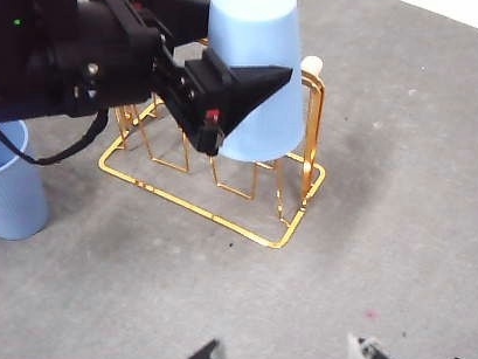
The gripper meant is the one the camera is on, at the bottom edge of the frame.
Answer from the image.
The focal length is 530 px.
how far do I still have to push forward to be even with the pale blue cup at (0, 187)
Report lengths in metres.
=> 0.317
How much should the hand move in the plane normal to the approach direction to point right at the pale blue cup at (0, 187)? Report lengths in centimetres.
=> left 24.7 / down 3.9
